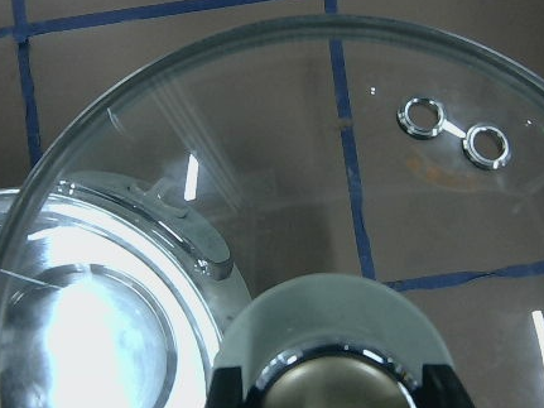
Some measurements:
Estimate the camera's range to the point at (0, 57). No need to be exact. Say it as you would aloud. Forty-six centimetres
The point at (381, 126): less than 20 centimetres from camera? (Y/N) N
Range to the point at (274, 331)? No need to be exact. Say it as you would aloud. Sixteen centimetres
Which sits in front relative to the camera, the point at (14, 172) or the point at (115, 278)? The point at (115, 278)
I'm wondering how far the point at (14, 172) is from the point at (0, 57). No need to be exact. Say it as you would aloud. Nine centimetres
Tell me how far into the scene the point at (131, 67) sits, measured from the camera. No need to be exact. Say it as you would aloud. Forty-six centimetres
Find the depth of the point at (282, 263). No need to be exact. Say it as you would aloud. Forty-five centimetres
